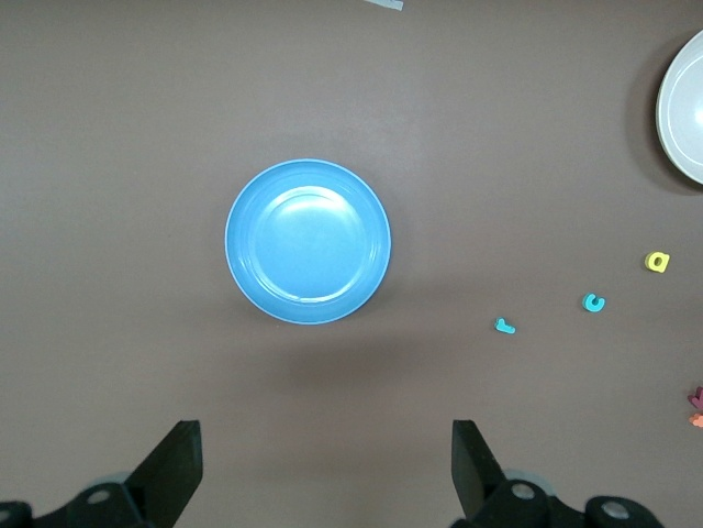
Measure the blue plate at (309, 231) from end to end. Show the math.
Physical size ≈ 19.7 cm
Endpoints: (225, 242), (390, 242)
Size in pixels = 390 - 225 = 165 px
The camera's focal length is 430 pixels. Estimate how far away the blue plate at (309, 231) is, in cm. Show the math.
Depth = focal length · physical size / size in pixels = 430 · 19.7 / 165 = 51.3 cm
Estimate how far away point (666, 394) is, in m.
0.57
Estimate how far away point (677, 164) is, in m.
0.51
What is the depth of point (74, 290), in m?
0.53
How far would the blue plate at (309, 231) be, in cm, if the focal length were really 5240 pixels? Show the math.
Depth = focal length · physical size / size in pixels = 5240 · 19.7 / 165 = 625.6 cm
